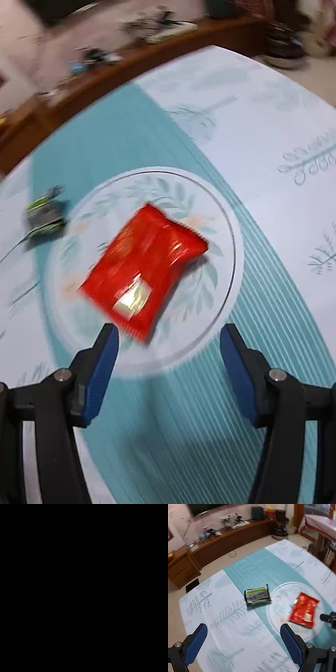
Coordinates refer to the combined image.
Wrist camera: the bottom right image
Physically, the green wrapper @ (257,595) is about 0.079 m in length.
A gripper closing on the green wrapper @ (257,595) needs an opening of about 0.046 m.
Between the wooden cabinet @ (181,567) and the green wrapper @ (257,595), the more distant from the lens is the wooden cabinet.
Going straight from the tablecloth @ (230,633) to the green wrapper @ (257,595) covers 0.141 m.
